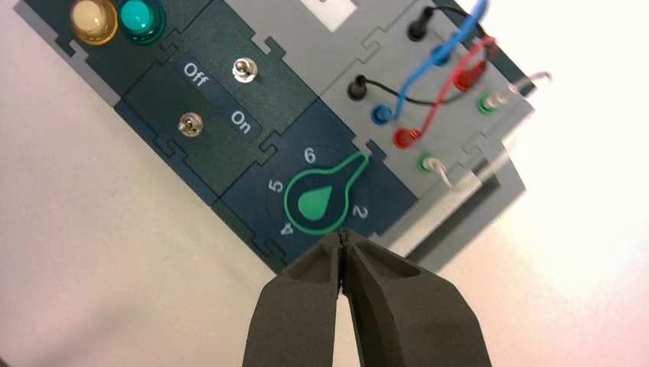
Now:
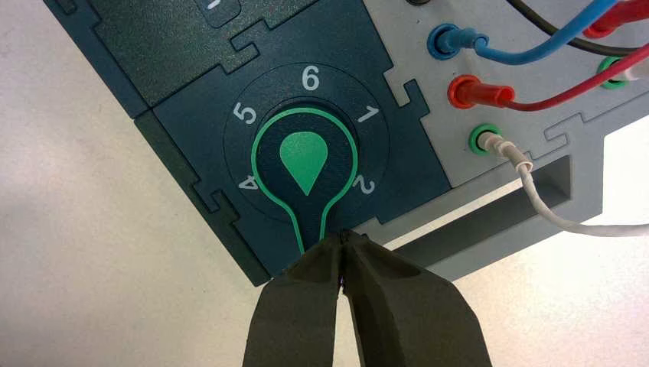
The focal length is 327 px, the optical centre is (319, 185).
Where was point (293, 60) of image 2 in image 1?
[297, 148]
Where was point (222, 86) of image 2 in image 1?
[259, 173]
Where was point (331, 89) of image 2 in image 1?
[323, 158]
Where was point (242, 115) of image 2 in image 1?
[274, 187]
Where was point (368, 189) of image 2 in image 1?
[363, 213]
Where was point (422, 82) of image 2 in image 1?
[376, 139]
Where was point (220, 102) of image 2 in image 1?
[259, 182]
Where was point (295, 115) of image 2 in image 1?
[304, 177]
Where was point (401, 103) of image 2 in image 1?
[367, 155]
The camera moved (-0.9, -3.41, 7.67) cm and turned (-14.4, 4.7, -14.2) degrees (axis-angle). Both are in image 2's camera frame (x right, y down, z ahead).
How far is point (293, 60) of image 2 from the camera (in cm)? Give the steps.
Same point in image 1: (297, 148)
Lens distortion: small
With the camera's turn undone = (297, 148) rotated by (14.4, -4.7, 14.2) degrees = (289, 52)
Parallax in y = 52 - 60 = -8 px, too small to triangulate
Depth ≈ 13.2 cm
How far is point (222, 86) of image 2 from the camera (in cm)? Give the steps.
Same point in image 1: (259, 173)
Lens distortion: small
With the camera's turn undone = (259, 173) rotated by (14.4, -4.7, 14.2) degrees = (243, 69)
Parallax in x = 243 - 222 = 21 px
Pixels from centre = 243 - 319 = -76 px
Depth = (focal length * move right - pixels from centre * move ahead) / parallax = (327 * (-0.9) - (-76) * 7.67) / 21 = (-294.3 - (-582.92)) / 21 = 288.62 / 21 = 13.7 cm
